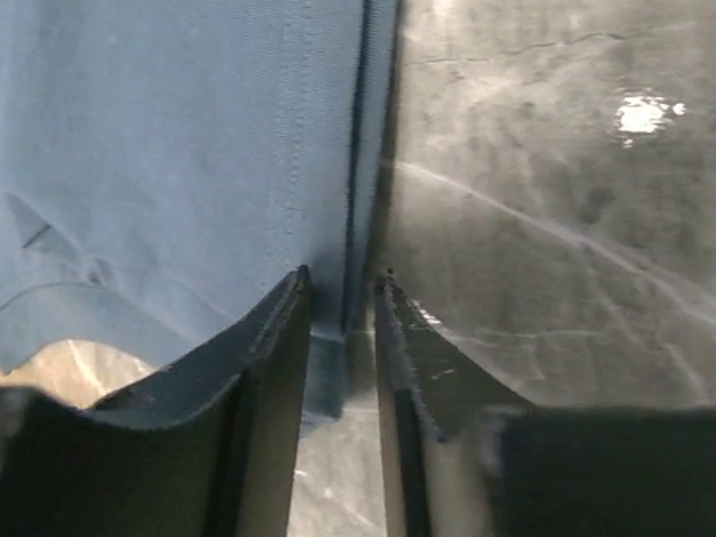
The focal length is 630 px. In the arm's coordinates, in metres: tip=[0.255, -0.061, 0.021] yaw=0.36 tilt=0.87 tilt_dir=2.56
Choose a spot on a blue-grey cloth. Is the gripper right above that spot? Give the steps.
Blue-grey cloth: pixel (125, 32)
Going straight down, the gripper lands at: (371, 278)
Gap right in the picture: about -0.088 m
Gap up in the picture: about 0.063 m
Picture right, in the arm's axes = (cos(yaw), sin(yaw)) = (cos(0.36), sin(0.36)) = (0.936, 0.352)
Picture up, in the arm's axes = (-sin(yaw), cos(yaw)) = (-0.352, 0.936)
Move = gap right * picture right + gap up * picture up = -0.088 * (0.936, 0.352) + 0.063 * (-0.352, 0.936) = (-0.105, 0.028) m
Target = tip + move = (0.255, -0.061) + (-0.105, 0.028) = (0.150, -0.033) m
Distance to move = sqrt((-0.105)^2 + 0.028^2) = 0.109 m
Lined up (within 0.02 m)? 0.109 >= 0.02, so no
